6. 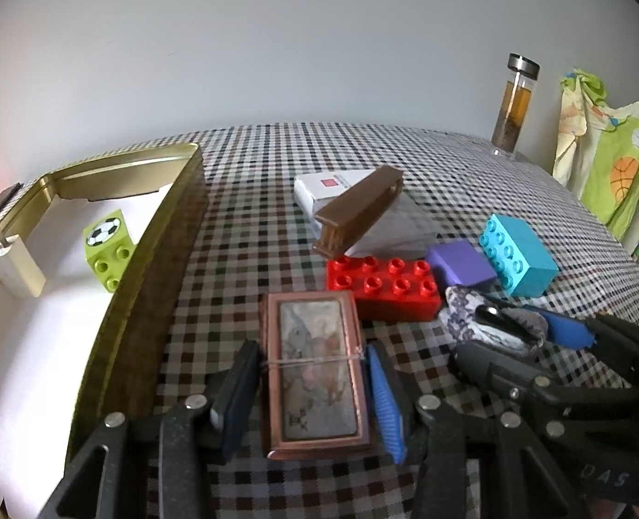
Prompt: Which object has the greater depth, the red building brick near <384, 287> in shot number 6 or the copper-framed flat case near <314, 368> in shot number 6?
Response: The red building brick is deeper.

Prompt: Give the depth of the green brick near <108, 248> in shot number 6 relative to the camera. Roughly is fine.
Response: Maybe 13 cm.

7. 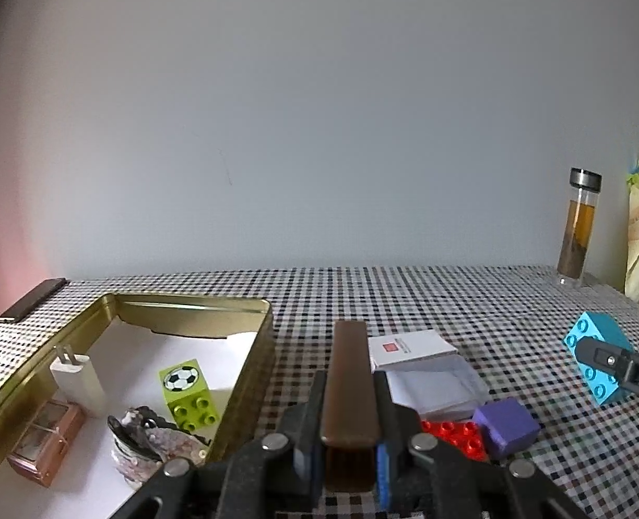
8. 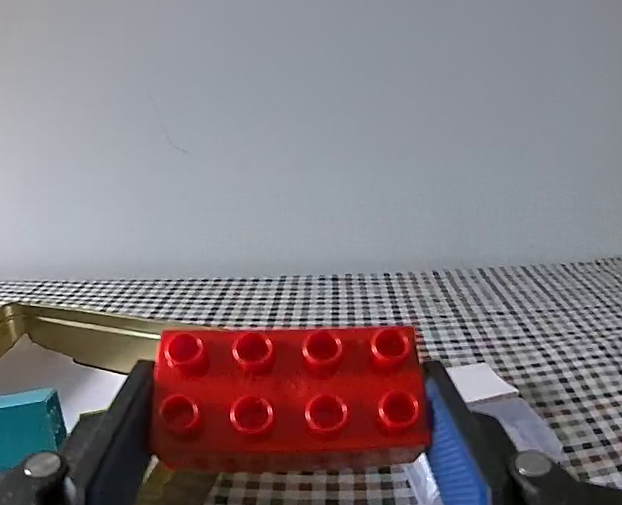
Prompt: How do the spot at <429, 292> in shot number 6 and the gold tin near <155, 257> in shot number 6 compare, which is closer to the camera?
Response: The gold tin near <155, 257> in shot number 6.

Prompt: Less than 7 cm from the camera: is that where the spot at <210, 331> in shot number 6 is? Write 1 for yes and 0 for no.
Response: 0

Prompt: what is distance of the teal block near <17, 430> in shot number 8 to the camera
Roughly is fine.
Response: It's roughly 18 cm from the lens.

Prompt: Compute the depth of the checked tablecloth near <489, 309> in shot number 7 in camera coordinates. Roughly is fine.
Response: I'd say 36 cm.

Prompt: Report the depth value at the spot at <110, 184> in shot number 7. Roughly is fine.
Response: It's roughly 46 cm from the lens.

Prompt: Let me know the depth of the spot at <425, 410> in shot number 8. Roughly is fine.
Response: 10 cm, roughly.

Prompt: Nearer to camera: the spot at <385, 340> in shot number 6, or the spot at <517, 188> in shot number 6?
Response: Closer: the spot at <385, 340> in shot number 6

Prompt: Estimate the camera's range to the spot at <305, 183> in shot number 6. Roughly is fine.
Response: Its depth is about 21 cm.

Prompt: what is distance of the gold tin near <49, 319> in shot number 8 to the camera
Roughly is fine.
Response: I'd estimate 31 cm.

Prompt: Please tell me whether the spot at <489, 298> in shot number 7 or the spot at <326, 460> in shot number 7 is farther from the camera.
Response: The spot at <489, 298> in shot number 7 is the more distant one.

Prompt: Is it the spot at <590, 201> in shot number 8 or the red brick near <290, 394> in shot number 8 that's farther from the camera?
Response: The more distant is the spot at <590, 201> in shot number 8.

